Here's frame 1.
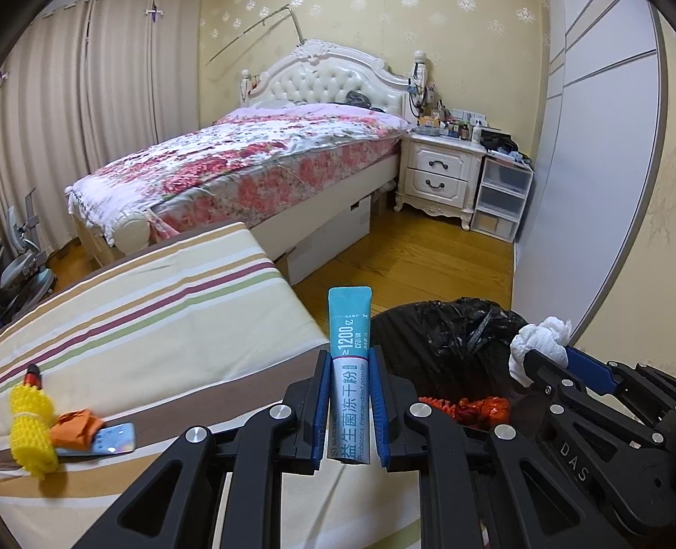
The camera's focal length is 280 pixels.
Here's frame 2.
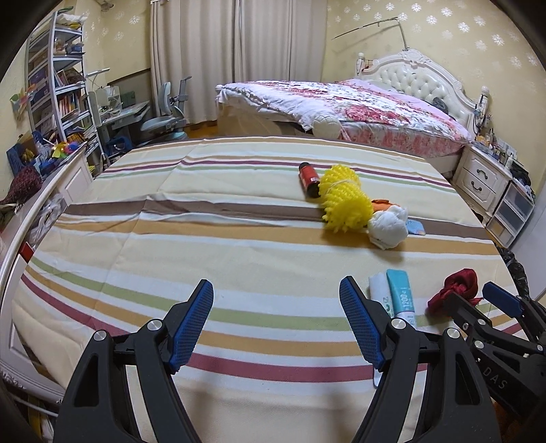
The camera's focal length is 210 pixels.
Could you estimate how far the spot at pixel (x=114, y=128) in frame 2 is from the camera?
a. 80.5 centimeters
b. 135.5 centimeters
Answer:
b. 135.5 centimeters
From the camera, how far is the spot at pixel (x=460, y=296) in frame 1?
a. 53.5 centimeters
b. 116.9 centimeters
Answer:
b. 116.9 centimeters
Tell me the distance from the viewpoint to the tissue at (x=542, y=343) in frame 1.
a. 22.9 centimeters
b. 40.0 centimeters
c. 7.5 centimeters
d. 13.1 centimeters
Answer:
d. 13.1 centimeters
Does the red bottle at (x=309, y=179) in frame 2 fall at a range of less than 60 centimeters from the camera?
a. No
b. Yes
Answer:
b. Yes
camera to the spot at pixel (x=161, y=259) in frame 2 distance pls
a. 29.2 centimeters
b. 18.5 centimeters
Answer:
b. 18.5 centimeters
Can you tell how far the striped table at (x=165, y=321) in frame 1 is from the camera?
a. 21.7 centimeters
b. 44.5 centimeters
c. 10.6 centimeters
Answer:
a. 21.7 centimeters
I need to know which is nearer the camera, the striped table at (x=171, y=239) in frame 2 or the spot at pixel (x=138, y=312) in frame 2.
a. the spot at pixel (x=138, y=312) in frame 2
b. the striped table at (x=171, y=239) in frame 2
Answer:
a. the spot at pixel (x=138, y=312) in frame 2
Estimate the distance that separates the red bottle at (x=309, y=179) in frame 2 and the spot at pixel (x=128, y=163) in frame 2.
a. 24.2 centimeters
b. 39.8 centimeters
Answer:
b. 39.8 centimeters
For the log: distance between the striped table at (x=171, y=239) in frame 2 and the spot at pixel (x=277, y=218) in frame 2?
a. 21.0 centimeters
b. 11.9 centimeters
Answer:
b. 11.9 centimeters
